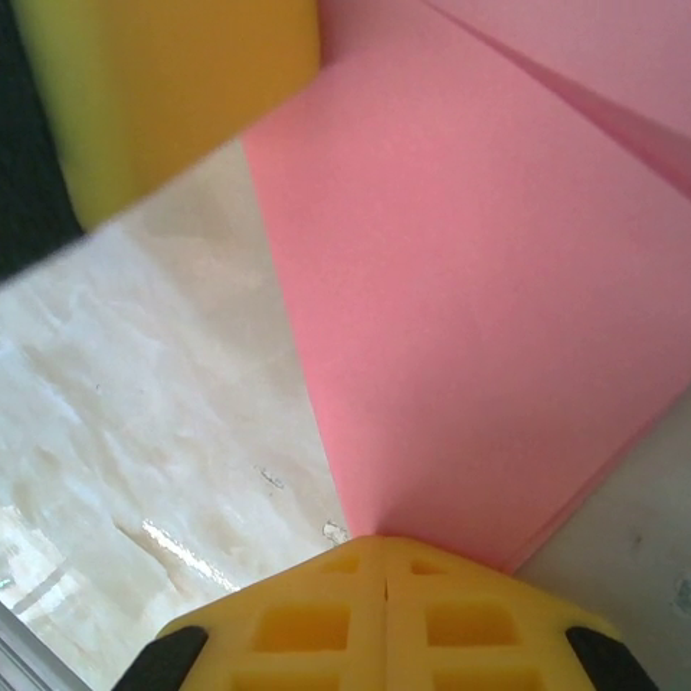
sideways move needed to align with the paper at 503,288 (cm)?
right 1.3

